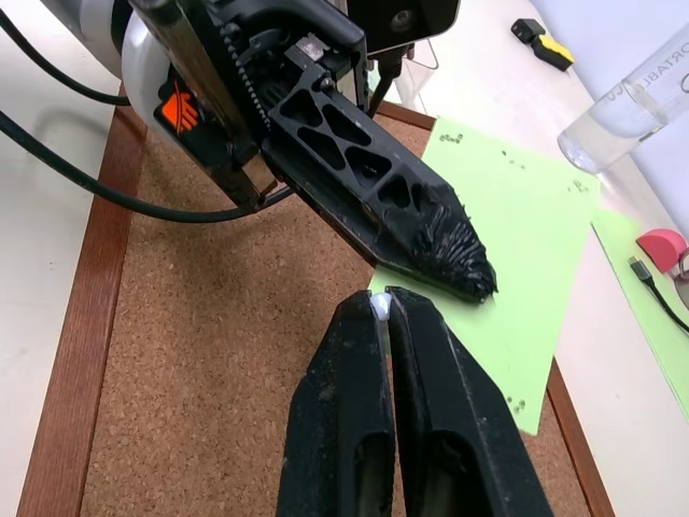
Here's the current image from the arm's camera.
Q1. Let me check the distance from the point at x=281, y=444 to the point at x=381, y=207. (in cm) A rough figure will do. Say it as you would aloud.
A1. twelve centimetres

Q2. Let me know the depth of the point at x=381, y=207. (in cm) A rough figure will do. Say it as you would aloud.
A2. eleven centimetres

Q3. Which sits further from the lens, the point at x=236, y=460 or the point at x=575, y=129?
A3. the point at x=575, y=129

